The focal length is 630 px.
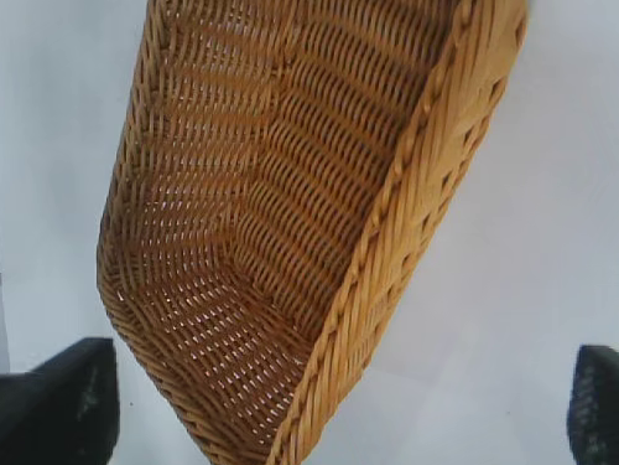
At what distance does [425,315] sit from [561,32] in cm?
14.8

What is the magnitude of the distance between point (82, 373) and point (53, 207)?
561 millimetres

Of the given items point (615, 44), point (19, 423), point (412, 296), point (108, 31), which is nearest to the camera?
point (19, 423)

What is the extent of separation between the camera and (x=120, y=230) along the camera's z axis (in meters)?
0.375

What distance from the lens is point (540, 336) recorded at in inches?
10.87

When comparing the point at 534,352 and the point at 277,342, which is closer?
the point at 534,352

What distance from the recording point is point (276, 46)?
1.186 feet

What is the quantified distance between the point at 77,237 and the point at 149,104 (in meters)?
0.301

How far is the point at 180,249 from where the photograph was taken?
401 mm

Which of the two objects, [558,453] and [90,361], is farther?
[558,453]

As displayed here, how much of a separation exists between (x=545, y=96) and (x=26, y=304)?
607 millimetres

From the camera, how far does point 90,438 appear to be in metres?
0.112

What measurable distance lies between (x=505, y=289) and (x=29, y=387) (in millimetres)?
229

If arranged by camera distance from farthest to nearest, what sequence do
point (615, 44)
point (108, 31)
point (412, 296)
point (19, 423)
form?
point (108, 31) → point (412, 296) → point (615, 44) → point (19, 423)

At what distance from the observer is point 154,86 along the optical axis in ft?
1.107

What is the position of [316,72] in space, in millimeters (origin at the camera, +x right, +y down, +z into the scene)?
(4, -90, 352)

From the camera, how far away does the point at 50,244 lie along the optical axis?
2.103ft

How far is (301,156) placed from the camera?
365 millimetres

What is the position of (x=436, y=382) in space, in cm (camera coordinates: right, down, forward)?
(6.5, 7.6, 31.7)

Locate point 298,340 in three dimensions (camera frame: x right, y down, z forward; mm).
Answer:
(-6, 65, 378)

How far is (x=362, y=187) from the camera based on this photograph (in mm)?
336

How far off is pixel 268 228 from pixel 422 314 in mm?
119

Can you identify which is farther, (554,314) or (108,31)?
(108,31)
